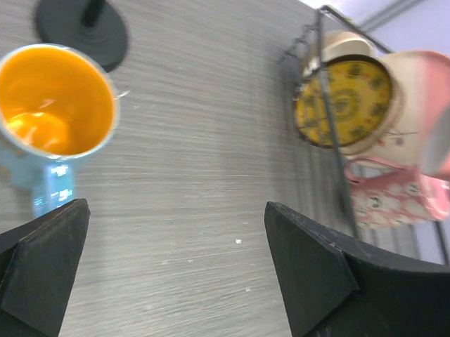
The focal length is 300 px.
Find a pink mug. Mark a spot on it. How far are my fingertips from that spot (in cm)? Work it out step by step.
Where the fingertips would meet: pixel (174, 206), depth ≈ 14.9 cm
Pink mug: pixel (401, 198), depth ≈ 44.9 cm
Ahead = object depth - fingertip depth = 44.9 - 14.9 = 30.0 cm
Right of the fingertips ≈ 33.2 cm
Down from the fingertips ≈ 2.5 cm
Straight-line distance = √(ahead² + right² + down²) = √(30.0² + 33.2² + 2.5²) = 44.8 cm
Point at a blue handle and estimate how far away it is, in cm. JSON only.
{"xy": [53, 189], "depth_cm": 20.3}
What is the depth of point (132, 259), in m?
0.322
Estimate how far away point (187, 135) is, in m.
0.406
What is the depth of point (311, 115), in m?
0.493
